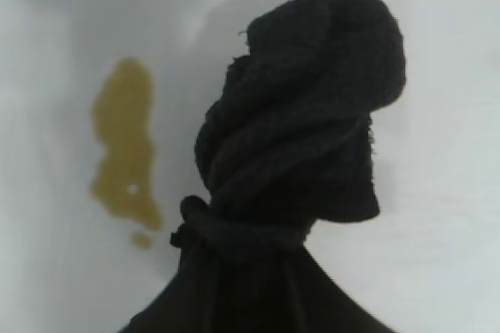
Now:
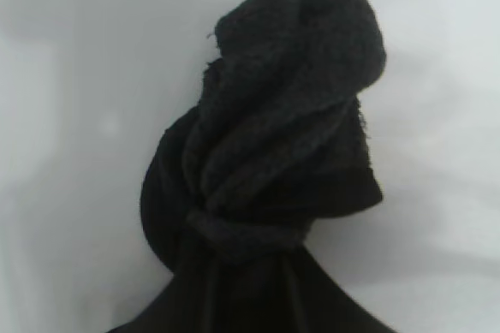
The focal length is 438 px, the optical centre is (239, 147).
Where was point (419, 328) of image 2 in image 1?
hidden
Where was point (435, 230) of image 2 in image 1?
hidden
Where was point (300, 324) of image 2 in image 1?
on the gripper
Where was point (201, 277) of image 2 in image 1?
on the gripper
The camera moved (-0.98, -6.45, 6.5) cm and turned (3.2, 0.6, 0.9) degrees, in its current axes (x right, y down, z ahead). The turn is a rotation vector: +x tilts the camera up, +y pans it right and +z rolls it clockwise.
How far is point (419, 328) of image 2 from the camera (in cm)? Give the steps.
Match in image 1: hidden, so can't triangulate
Depth: about 12.4 cm
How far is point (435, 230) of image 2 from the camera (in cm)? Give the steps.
Match in image 1: hidden, so can't triangulate
Depth: about 12.2 cm
